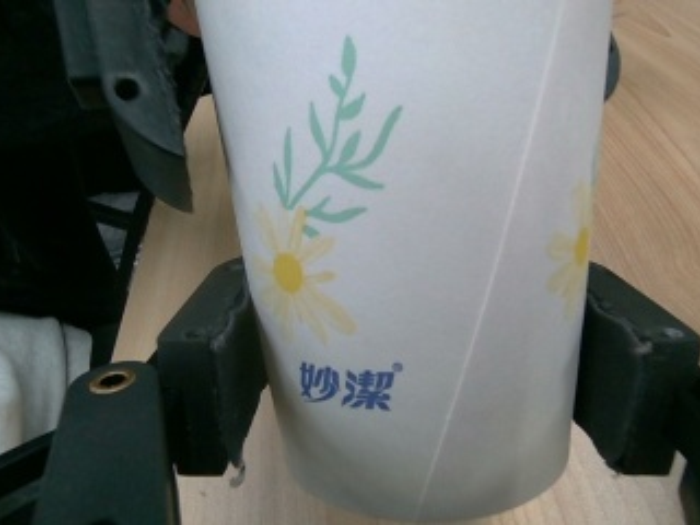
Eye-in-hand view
Which of the two, pixel (541, 180) or pixel (602, 491), is further from the camera? Return JSON.
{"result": "pixel (602, 491)"}
How far do you reckon pixel (460, 300) is from pixel (670, 342), in cm? Return JSON.
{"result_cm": 3}
What's the distance between pixel (602, 491) and pixel (405, 316), in cm? Return JSON.
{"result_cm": 15}
Work out how far pixel (460, 300) is from the camera's viewpoint. Report lengths in cm. Return JSON.
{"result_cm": 6}
Compute the norm of the vector from pixel (541, 180) to pixel (294, 257). Report lengths in cm. Return JSON.
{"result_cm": 3}
Give me the depth of pixel (237, 180). Report lengths in cm. Return JSON.
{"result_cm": 7}
